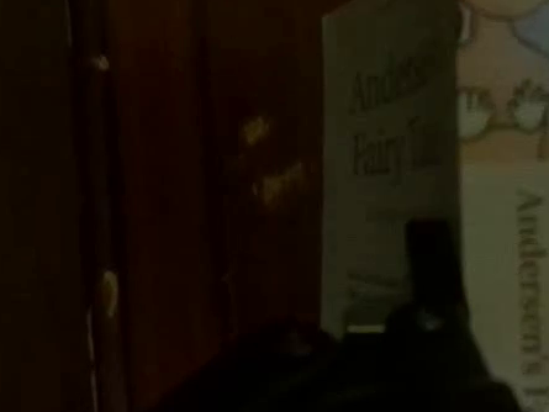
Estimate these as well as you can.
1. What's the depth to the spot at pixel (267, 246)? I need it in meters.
approximately 0.290 m
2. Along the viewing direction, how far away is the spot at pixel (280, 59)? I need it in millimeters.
approximately 293 mm
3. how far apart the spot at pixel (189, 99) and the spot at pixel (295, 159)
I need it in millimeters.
approximately 42 mm
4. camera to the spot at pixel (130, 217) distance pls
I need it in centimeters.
approximately 26.5 cm
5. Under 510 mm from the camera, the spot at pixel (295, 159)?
yes
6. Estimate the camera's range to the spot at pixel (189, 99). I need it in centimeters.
approximately 27.6 cm
